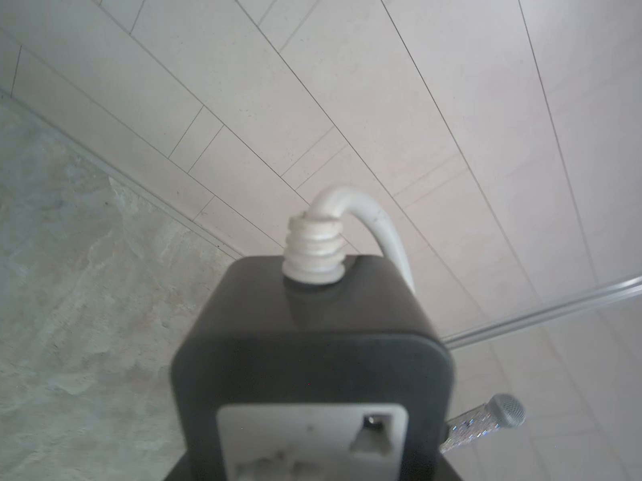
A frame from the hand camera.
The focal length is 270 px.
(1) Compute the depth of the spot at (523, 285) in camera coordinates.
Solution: about 65.9 centimetres
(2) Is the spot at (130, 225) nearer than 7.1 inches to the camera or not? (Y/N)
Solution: N
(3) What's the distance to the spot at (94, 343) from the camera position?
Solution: about 32.3 centimetres
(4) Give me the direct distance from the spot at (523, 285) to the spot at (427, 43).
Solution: about 57.1 centimetres
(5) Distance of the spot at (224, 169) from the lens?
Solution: about 48.9 centimetres
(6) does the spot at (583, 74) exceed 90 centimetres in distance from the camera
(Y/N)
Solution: N
